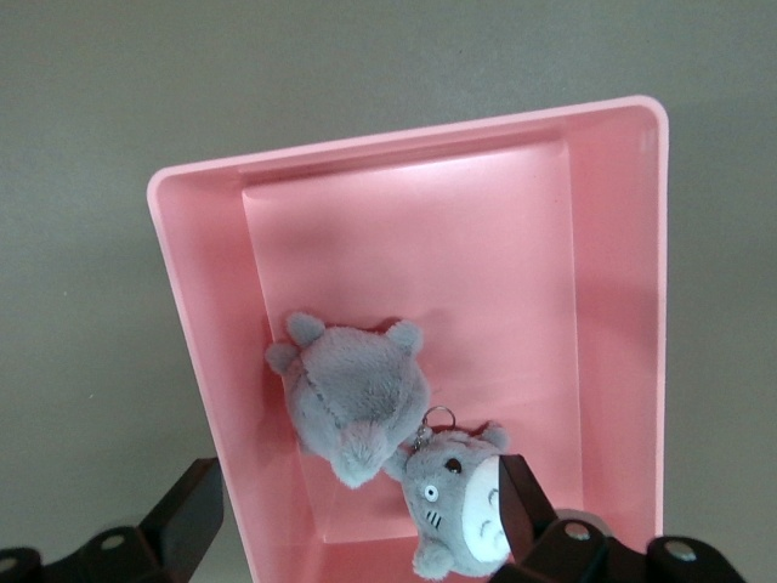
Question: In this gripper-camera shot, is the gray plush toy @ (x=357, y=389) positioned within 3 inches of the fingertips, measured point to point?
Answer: nope

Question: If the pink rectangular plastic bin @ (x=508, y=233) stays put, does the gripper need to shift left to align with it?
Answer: nope

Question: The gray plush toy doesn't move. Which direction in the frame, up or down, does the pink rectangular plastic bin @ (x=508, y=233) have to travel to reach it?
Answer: down

